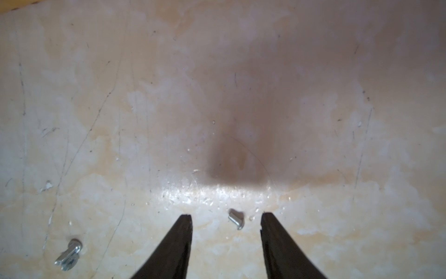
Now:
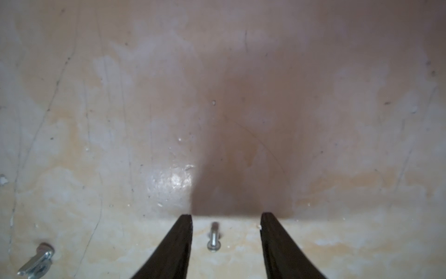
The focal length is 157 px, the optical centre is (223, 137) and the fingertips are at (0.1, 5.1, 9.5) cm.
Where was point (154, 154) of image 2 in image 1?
[169, 162]
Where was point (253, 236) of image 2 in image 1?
[247, 228]
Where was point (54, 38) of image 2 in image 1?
[101, 79]
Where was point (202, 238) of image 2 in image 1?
[206, 230]
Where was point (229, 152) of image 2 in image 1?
[226, 159]
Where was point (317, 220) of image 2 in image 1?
[297, 212]
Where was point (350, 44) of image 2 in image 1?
[308, 80]
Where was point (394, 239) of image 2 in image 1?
[361, 227]
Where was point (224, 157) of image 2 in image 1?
[222, 162]
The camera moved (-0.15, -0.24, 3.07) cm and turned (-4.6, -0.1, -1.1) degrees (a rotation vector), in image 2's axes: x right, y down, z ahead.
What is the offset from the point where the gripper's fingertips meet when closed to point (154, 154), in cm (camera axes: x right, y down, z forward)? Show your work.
Match in image 1: (169, 162)
Lens distortion: small, but non-square pixels can throw off triangulation
Depth by eye ≈ 9.6 cm
Right of the camera = (x - centre x) · depth / focal length = (154 - 223) · 9.6 / 157 = -4.2 cm
Down from the camera = (y - centre y) · depth / focal length = (154 - 137) · 9.6 / 157 = 1.0 cm
Offset = (right, down, depth) - fingertips = (-4.2, 1.0, 9.6) - (0.1, 5.1, 9.5) = (-4.3, -4.1, 0.1) cm
Is that point where the fingertips would close? no
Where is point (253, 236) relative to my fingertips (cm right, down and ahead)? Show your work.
Match in image 1: (247, 228)
Lens distortion: small
Corrected for the turn = (247, 228) rotated by (4.6, 0.1, 1.1) degrees = (245, 212)
Parallax in y = 212 - 236 = -24 px
Pixels from centre = 212 - 137 = 75 px
Depth = (focal length · move down - pixels from centre · move ahead) / parallax = (157 · (-0.24) - 75 · 3.07) / (-24) = (-37.68 - 230.25) / (-24) = -267.93 / (-24) = 11.2 cm
Right of the camera ≈ 2.1 cm
Down from the camera ≈ 6.6 cm
Offset = (right, down, depth) - fingertips = (2.1, 6.6, 11.2) - (0.1, 5.1, 9.5) = (2.0, 1.5, 1.7) cm
Is that point where the fingertips would close? no
